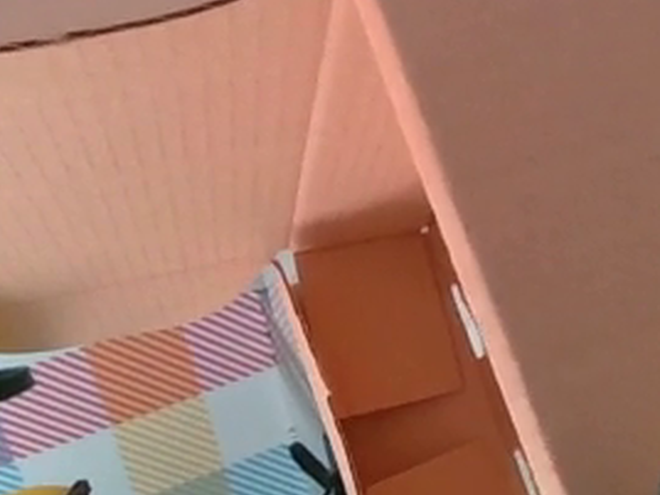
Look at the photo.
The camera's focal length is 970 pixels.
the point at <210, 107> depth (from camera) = 0.151m
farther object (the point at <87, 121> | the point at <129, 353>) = the point at <129, 353>
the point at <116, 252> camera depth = 0.214m
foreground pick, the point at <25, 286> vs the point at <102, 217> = the point at <102, 217>
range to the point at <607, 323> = 0.102m
